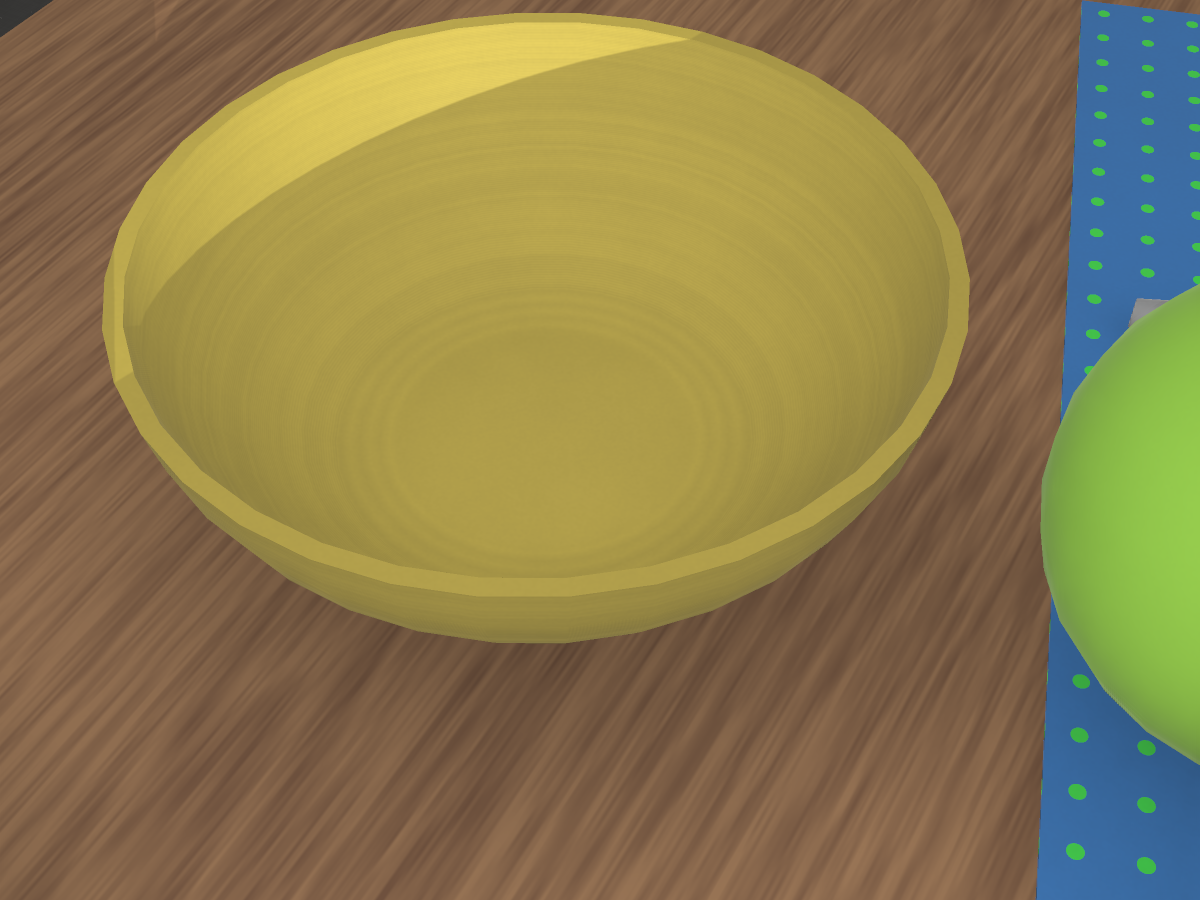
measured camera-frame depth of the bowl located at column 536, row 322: 30 cm
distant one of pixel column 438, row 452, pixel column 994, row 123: pixel column 994, row 123
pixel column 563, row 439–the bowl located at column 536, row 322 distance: 3 cm
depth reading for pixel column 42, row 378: 29 cm
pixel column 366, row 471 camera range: 27 cm
